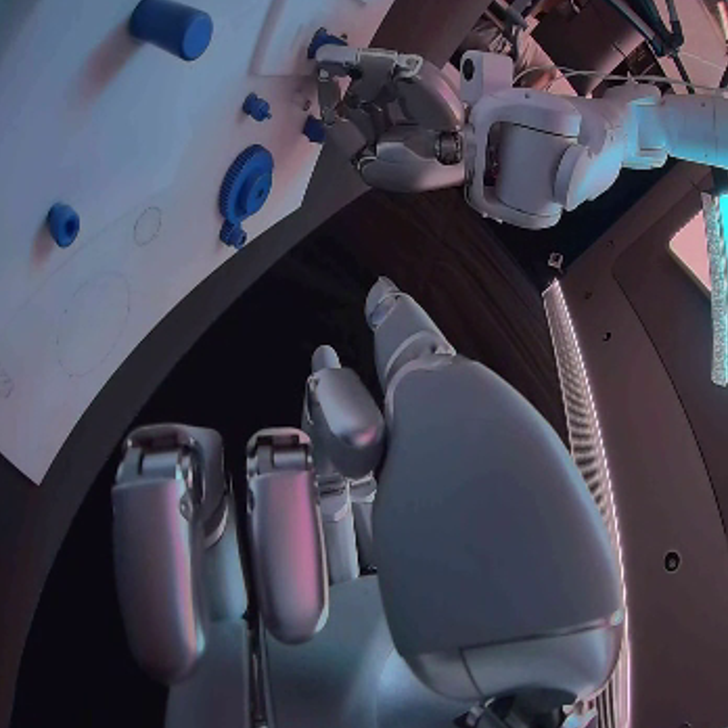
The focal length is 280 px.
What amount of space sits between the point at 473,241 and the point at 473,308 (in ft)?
2.914

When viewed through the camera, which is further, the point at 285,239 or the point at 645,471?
the point at 645,471

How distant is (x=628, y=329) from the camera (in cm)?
144.0

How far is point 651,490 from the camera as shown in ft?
2.857

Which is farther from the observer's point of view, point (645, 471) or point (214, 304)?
point (645, 471)

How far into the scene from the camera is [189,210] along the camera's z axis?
0.616 ft

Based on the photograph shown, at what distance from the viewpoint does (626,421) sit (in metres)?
1.185

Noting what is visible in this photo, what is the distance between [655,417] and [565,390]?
0.738 meters

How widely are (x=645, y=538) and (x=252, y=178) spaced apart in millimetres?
1723

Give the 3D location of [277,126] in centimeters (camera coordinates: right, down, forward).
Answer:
(-8.3, -17.5, 22.5)

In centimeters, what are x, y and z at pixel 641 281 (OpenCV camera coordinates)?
(210.4, -60.5, 148.1)

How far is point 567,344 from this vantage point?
1.949 meters

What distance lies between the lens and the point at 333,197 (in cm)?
53.0

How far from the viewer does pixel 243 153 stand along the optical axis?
0.673ft

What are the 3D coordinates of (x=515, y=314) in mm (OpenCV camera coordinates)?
(1117, -319, 1896)

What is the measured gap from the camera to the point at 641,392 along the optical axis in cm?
116.8

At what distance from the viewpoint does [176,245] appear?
0.196 metres

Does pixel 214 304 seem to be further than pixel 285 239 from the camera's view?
No

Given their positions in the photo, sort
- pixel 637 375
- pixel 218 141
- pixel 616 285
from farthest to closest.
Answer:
pixel 616 285
pixel 637 375
pixel 218 141

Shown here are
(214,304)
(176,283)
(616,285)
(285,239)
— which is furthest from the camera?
(616,285)

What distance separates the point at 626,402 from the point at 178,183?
205.2 centimetres

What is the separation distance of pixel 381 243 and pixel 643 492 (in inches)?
65.09

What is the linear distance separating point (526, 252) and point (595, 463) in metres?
1.857
